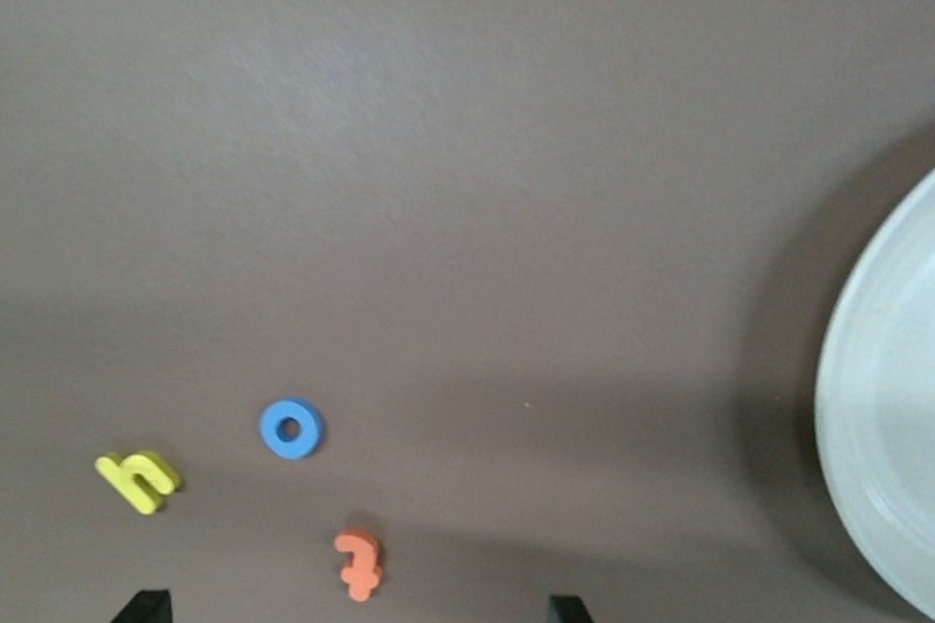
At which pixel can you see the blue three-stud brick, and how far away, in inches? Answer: I can't see the blue three-stud brick here.
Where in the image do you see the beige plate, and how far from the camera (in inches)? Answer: x=889, y=426, 9.1 inches
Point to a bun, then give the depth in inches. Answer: I'd need a view that shows the bun, and this one doesn't.
